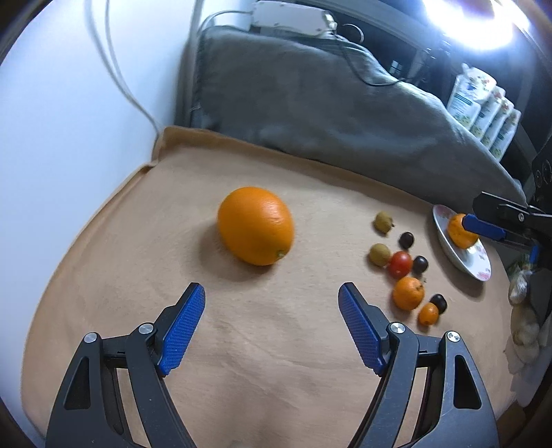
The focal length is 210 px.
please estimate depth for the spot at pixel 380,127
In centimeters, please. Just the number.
25.8

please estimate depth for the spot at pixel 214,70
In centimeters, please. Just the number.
24.2

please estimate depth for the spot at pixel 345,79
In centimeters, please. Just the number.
22.2

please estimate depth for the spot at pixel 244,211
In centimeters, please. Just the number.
16.8

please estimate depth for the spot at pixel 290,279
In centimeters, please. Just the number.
19.2

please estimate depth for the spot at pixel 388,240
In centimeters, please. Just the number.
26.0

